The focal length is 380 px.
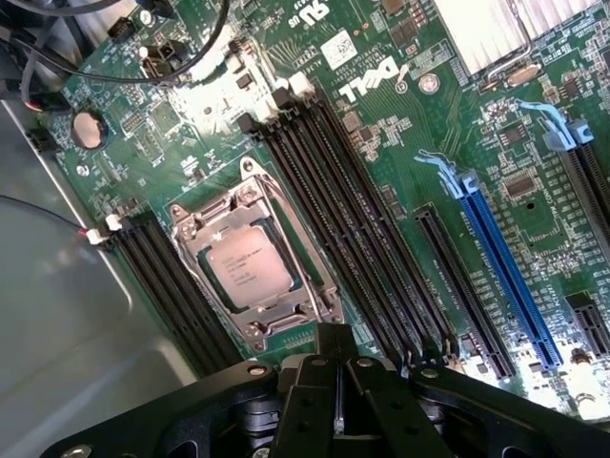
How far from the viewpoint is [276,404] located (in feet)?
0.338

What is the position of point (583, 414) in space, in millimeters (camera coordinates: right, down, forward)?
(135, 87, 179)

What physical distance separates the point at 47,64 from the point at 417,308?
0.830 ft

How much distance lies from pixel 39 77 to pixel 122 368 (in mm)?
193

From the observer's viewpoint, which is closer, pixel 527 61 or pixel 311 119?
pixel 527 61

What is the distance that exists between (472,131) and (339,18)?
0.242 feet

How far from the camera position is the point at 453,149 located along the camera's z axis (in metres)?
0.161

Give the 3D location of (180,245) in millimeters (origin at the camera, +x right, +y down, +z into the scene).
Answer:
(-73, 7, 222)

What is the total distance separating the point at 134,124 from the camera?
210 millimetres

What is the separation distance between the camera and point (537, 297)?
169mm

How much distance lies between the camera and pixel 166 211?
222mm

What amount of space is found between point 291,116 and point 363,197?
5.0 centimetres

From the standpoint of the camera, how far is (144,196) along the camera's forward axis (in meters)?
0.224

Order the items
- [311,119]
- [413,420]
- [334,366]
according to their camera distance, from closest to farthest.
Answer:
[413,420] < [334,366] < [311,119]

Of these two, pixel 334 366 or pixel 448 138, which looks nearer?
pixel 334 366

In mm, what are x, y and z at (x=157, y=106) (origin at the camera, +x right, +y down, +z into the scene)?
(-79, -69, 201)

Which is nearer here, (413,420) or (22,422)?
(413,420)

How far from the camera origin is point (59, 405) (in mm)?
189

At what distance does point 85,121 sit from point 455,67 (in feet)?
0.648

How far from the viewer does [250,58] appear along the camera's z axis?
0.177 meters

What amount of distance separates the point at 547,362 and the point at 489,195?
0.262 ft

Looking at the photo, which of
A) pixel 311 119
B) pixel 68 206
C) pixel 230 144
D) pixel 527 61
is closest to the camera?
pixel 527 61

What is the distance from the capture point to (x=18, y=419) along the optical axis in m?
0.173
